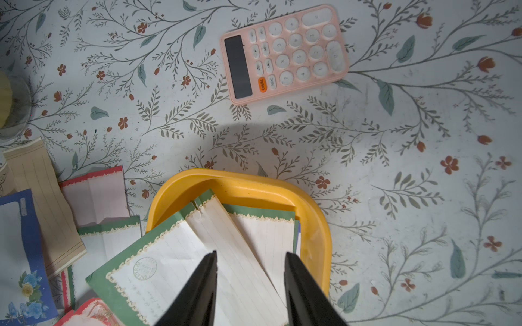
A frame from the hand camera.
Input: To open up space between the gripper and the pink calculator, which way should the gripper move sideways?
Output: left
Input: Is it true that advancing the gripper 40cm would make its fingertips undershoot the pink calculator?
Output: no
